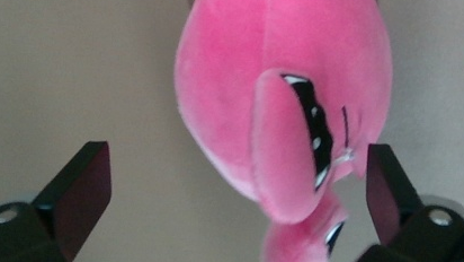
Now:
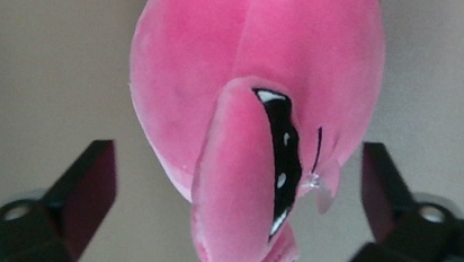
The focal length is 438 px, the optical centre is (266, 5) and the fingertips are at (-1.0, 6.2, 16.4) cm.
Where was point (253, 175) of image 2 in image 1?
[292, 135]
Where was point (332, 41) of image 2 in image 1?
[339, 34]
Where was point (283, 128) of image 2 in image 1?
[310, 103]
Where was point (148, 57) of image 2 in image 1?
[191, 78]
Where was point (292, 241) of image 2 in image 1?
[338, 203]
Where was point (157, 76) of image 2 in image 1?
[202, 91]
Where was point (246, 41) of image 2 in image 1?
[268, 46]
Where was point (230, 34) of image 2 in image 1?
[255, 43]
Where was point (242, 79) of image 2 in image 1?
[271, 70]
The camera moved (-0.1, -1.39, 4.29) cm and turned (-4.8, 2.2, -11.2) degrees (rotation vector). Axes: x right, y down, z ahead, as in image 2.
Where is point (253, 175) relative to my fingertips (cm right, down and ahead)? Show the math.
In image 1: (292, 135)
Lens distortion: small
With the camera's turn undone = (292, 135) rotated by (4.8, -2.2, 11.2) degrees = (253, 97)
Disparity in y = 97 - 175 = -78 px
Pixels from centre = 97 - 5 = 92 px
Depth = (focal length * move down - pixels from centre * move ahead) / disparity = (438 * (-1.39) - 92 * 4.29) / (-78) = (-608.82 - 394.68) / (-78) = -1003.5 / (-78) = 12.9 cm
Right of the camera = (x - centre x) * depth / focal length = (253 - 266) * 12.9 / 438 = -0.4 cm
Down from the camera = (y - centre y) * depth / focal length = (175 - 5) * 12.9 / 438 = 5.0 cm
Offset = (right, down, depth) - fingertips = (-0.4, 5.0, 12.9) - (-1.0, 6.2, 16.4) = (0.6, -1.2, -3.5) cm
Between the fingers? maybe
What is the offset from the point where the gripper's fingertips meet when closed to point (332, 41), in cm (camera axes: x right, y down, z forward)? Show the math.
In image 1: (339, 34)
Lens distortion: small
With the camera's turn undone = (339, 34) rotated by (4.8, -2.2, 11.2) degrees = (318, 9)
Disparity in y = 9 - 41 = -32 px
Pixels from centre = 9 - 5 = 4 px
Depth = (focal length * move down - pixels from centre * move ahead) / disparity = (438 * (-1.39) - 4 * 4.29) / (-32) = (-608.82 - 17.16) / (-32) = -625.98 / (-32) = 19.6 cm
Right of the camera = (x - centre x) * depth / focal length = (332 - 266) * 19.6 / 438 = 3.0 cm
Down from the camera = (y - centre y) * depth / focal length = (41 - 5) * 19.6 / 438 = 1.6 cm
Offset = (right, down, depth) - fingertips = (3.0, 1.6, 19.6) - (-1.0, 6.2, 16.4) = (4.0, -4.6, 3.2) cm
Between the fingers? no
